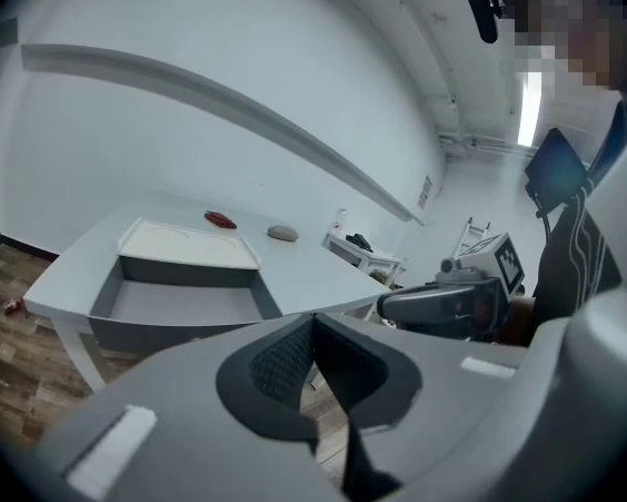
the drawer located at (179, 302) camera depth - 0.22 m
nearer item, pixel (327, 226) vs pixel (245, 308) - pixel (245, 308)
pixel (417, 277) distance to camera - 3.04 m
pixel (372, 91) vs pixel (419, 268) nearer - pixel (372, 91)
pixel (430, 151) depth - 2.09 m
distance pixel (417, 277) to the drawer located at (179, 302) - 3.66 m
sensor-to-pixel (352, 111) distance - 1.15 m
